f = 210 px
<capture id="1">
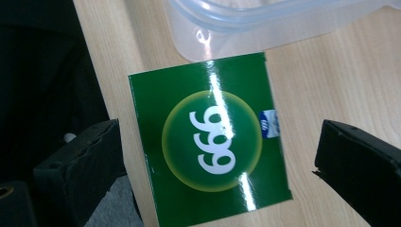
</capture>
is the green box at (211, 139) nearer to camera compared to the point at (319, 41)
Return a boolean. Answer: true
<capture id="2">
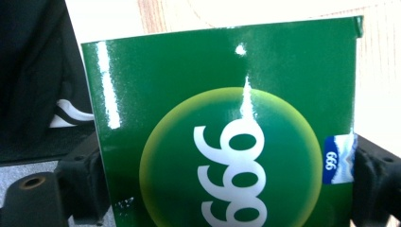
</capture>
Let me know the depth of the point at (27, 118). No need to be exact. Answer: 24 centimeters
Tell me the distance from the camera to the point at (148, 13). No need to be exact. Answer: 13 centimeters
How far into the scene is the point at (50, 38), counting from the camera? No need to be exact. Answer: 19 centimeters
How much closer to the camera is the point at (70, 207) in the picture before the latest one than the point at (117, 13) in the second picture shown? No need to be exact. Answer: 7 centimeters
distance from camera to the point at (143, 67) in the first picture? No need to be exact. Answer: 19 centimeters
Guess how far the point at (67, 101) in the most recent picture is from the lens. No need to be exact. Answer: 25 centimeters
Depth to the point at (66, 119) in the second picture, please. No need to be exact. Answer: 27 centimeters
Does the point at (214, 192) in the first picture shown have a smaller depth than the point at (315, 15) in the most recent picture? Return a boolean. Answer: true
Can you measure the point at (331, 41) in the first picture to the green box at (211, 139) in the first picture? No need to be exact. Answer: 19 centimeters
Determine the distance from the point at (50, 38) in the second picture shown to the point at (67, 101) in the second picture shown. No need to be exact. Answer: 8 centimeters
